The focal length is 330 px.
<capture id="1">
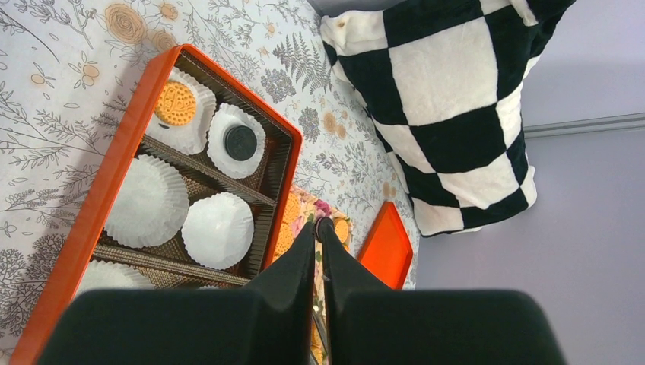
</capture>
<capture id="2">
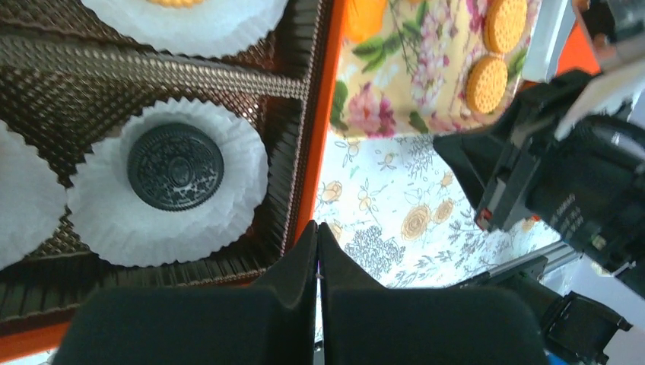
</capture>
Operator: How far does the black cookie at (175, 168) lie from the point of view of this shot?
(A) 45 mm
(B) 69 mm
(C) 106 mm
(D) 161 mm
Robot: (D)
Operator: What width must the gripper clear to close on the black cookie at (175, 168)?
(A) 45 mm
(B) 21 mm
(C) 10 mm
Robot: (A)
